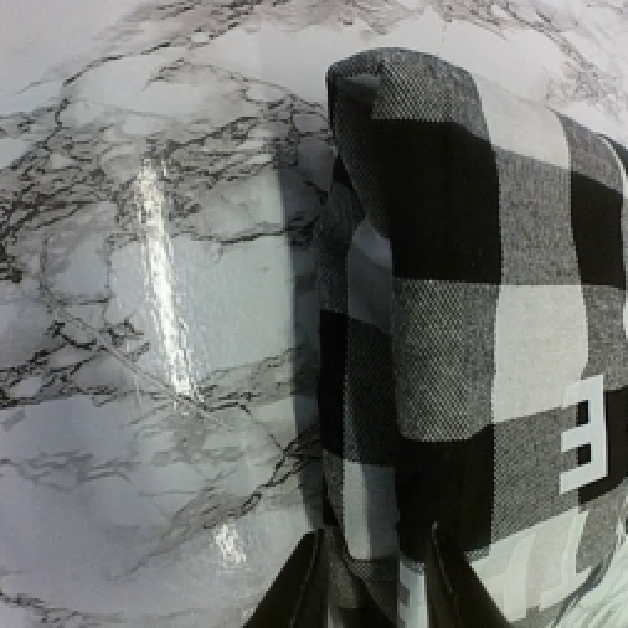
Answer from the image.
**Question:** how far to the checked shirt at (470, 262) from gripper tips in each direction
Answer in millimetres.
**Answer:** right by 21 millimeters, then up by 59 millimeters, then forward by 32 millimeters

